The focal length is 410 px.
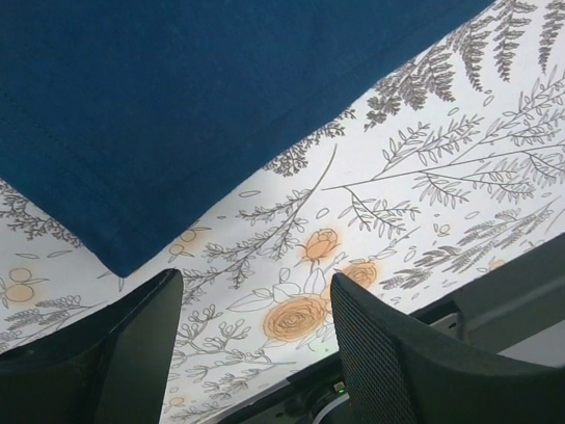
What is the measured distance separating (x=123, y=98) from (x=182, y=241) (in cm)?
6.9

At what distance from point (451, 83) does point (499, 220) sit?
0.104 meters

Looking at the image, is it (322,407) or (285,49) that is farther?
(322,407)

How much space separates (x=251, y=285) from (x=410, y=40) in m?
0.131

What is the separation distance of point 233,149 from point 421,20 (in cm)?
8.1

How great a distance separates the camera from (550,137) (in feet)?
0.692

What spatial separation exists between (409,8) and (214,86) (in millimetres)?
73

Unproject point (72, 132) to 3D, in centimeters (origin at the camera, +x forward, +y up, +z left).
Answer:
(13.4, 2.7, 7.1)

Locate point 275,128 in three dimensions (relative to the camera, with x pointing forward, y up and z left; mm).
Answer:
(157, 32, 3)

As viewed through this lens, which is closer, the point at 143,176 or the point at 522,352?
the point at 143,176

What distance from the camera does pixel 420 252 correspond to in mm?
235

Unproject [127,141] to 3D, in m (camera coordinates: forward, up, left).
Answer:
(0.142, 0.025, 0.055)

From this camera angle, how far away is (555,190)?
23.8 cm

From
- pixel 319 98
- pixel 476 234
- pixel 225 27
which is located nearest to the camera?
pixel 225 27

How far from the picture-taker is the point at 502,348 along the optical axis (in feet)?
1.151

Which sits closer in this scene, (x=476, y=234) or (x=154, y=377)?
(x=154, y=377)

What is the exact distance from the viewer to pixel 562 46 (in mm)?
179

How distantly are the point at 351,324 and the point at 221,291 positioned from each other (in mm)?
107

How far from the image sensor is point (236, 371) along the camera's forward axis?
253 mm

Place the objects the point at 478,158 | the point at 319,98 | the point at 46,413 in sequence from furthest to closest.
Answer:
the point at 478,158, the point at 319,98, the point at 46,413

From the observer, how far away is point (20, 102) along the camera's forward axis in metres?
0.123

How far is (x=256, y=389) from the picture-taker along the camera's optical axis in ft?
0.899

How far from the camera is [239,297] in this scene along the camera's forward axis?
0.696ft
